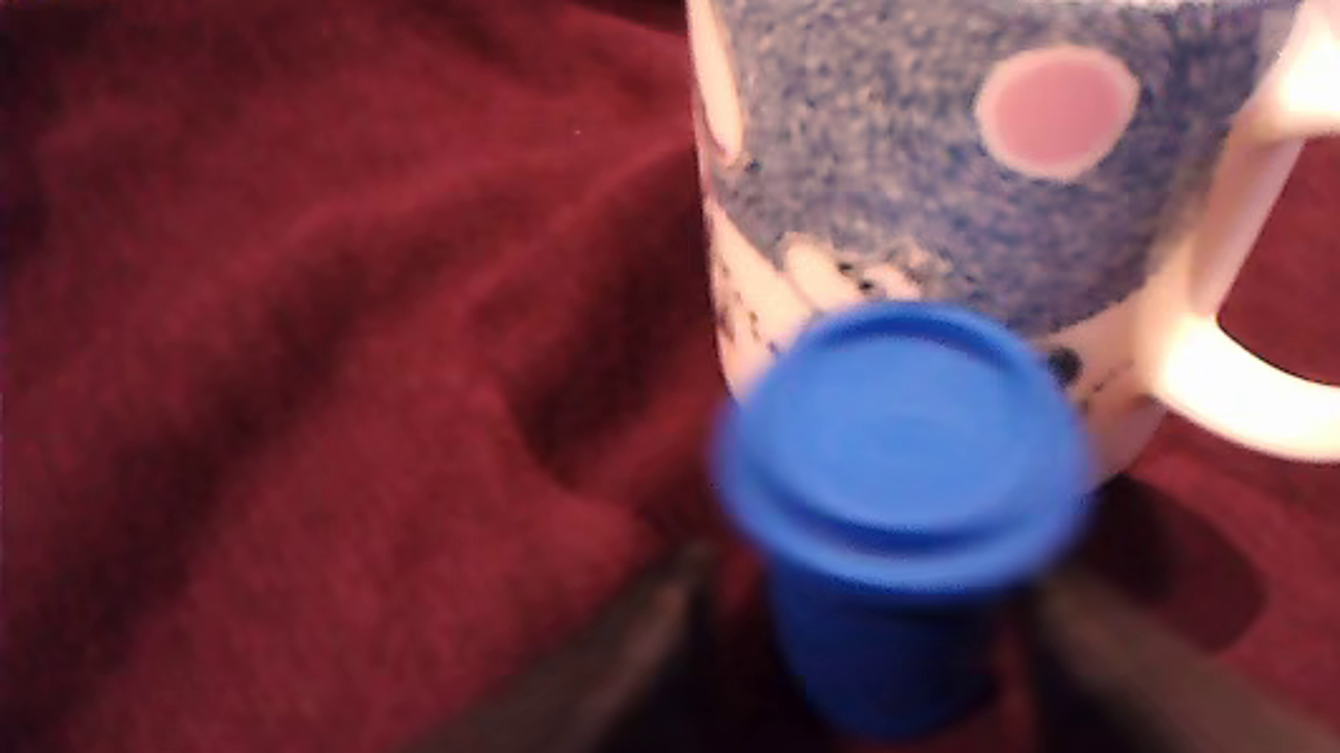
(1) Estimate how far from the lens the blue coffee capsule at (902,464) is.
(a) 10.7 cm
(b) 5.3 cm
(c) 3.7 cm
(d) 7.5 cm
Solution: (a)
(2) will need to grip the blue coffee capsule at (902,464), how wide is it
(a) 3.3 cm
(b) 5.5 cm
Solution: (a)
